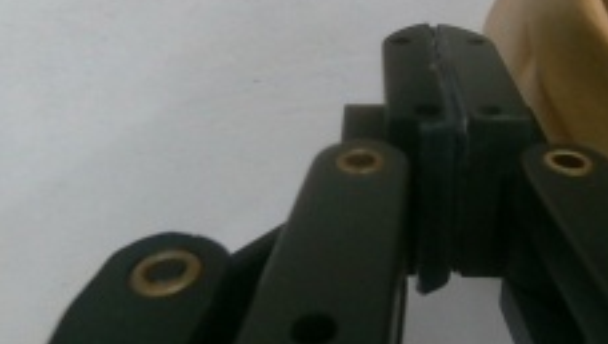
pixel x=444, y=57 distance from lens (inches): 4.0
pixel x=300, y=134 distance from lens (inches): 5.9
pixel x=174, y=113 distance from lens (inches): 6.1
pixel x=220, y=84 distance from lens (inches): 6.2
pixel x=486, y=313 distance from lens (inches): 5.2
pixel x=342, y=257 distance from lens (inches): 2.5
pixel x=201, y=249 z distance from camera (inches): 2.8
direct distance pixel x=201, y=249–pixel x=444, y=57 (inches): 2.2
